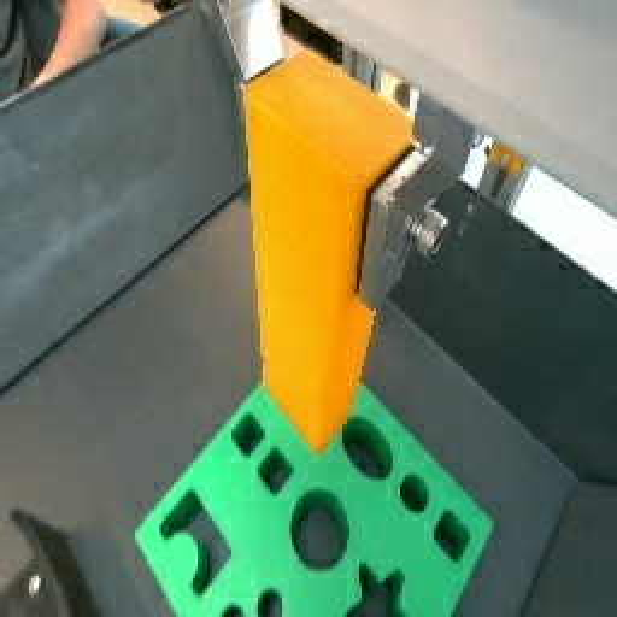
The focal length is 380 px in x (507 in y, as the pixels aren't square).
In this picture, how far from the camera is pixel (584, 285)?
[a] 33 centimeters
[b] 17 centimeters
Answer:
a
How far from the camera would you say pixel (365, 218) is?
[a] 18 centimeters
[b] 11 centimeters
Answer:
b
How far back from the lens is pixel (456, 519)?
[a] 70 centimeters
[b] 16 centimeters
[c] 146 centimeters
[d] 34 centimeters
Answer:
d
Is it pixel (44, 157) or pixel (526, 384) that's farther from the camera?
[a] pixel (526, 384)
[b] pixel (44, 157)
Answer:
b
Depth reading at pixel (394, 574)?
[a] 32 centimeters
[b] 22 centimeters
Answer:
a
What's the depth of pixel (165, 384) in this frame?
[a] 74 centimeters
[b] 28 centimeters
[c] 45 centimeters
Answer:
c
